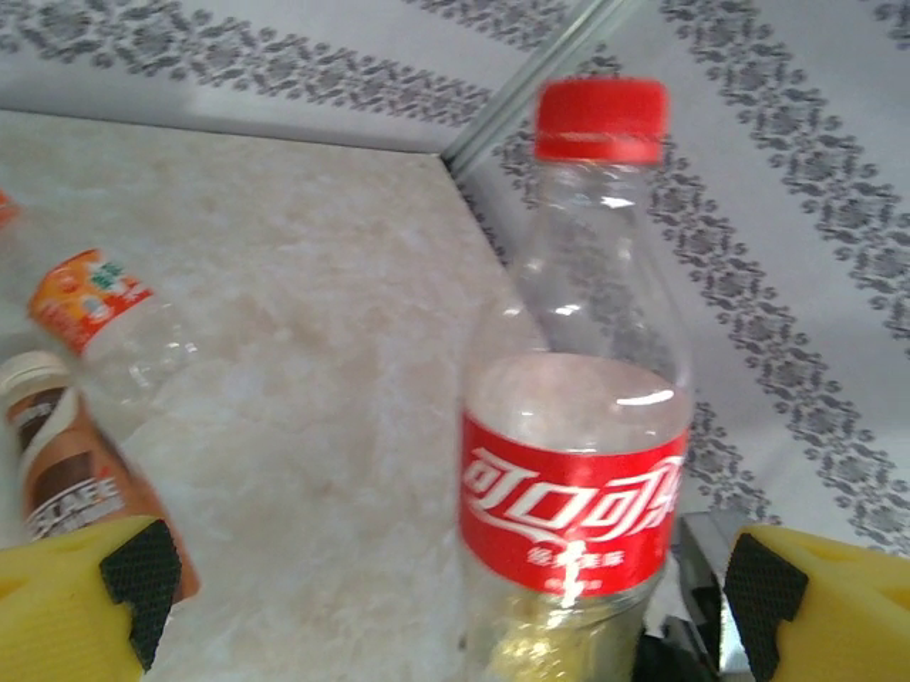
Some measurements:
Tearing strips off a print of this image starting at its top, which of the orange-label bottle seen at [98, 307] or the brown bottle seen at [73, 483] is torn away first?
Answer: the orange-label bottle
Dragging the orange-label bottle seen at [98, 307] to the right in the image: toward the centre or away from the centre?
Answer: toward the centre
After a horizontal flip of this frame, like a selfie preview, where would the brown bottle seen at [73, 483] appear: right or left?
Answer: right
